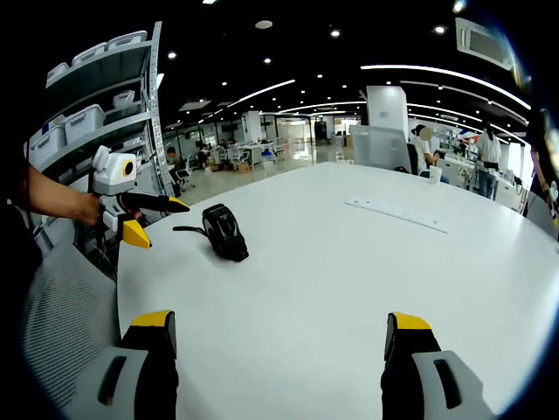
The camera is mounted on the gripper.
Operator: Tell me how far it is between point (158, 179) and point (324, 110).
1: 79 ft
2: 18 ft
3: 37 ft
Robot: 2
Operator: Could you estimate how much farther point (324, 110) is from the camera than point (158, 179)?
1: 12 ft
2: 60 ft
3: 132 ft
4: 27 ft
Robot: 1
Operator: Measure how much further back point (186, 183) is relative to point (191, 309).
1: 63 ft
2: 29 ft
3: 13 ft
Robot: 3
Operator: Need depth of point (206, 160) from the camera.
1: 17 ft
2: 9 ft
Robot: 1
